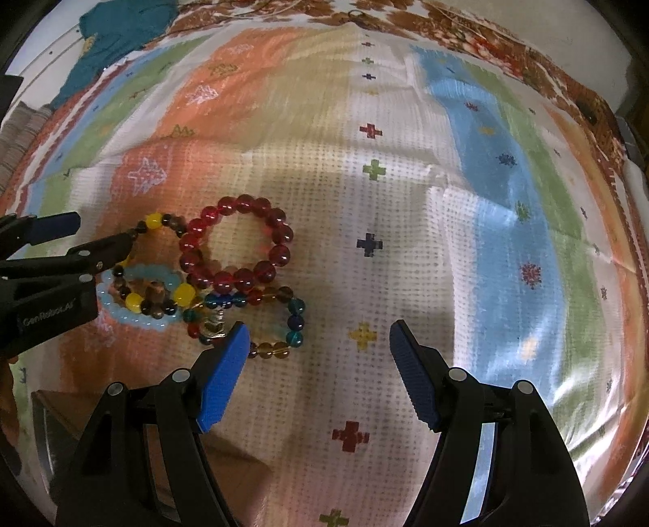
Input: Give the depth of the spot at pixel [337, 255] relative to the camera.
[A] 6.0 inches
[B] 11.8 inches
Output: A
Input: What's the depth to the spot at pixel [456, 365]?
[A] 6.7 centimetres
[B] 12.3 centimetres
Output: B
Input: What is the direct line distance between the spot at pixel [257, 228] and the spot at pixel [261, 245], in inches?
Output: 0.5 inches
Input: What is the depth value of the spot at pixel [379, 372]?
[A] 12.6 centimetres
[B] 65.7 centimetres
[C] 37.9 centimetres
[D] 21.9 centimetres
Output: A
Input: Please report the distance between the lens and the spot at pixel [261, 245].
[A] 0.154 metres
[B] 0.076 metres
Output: A
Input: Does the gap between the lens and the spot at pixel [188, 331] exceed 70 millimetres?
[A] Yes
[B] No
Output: A
